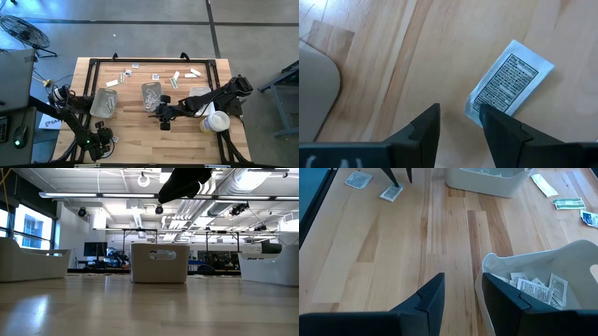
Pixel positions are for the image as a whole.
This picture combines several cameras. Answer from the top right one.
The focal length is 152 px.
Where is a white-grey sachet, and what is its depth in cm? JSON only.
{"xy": [510, 84], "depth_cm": 9.3}
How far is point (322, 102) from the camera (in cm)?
11.2
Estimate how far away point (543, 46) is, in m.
0.093
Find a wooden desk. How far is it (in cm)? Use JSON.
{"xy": [438, 42], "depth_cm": 10.4}
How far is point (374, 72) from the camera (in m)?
0.112
